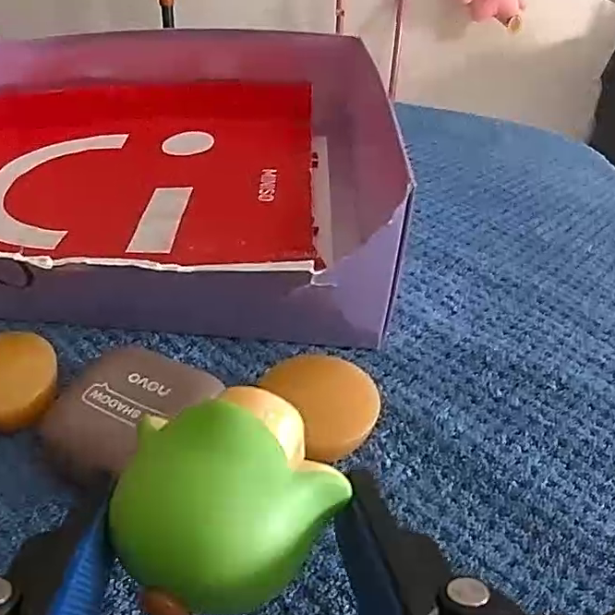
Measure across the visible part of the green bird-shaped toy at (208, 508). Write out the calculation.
Physical size ≈ 4.1 cm
Edges: (126, 569), (302, 440)
Size in pixels = √((302 - 126)² + (569 - 440)²) = 218 px
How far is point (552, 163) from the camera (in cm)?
34.5
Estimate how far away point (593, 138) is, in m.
1.245
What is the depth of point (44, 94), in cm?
35.1
